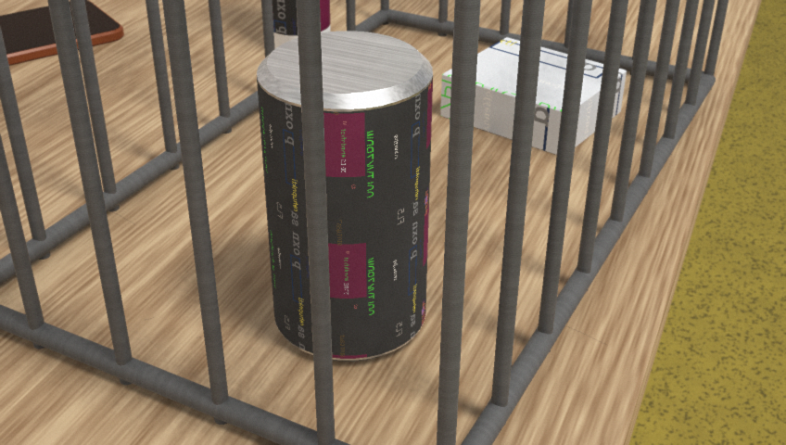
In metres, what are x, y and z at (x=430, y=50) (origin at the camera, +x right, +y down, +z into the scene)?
(0.026, -0.120, 0.687)

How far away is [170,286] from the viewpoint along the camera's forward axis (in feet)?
1.490

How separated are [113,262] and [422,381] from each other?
0.427 feet

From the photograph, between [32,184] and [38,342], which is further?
[32,184]

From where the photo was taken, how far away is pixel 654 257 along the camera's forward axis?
476mm

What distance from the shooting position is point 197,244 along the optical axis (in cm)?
33.4

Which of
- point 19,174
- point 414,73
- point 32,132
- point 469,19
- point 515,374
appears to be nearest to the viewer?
point 469,19

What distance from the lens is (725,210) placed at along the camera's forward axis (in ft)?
6.674

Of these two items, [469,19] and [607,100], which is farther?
[607,100]

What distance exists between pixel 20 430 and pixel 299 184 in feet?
0.468

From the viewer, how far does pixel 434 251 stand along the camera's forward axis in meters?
0.479

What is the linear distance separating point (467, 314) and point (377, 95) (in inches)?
5.14

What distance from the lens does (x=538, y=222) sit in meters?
0.501

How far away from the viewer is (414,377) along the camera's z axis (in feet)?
1.321

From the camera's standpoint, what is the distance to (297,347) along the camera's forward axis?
1.350ft

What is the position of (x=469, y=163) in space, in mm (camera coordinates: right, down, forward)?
(21, -16, 268)

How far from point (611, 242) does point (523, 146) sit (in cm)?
17.2

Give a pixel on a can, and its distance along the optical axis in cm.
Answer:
(360, 190), 36.2 cm
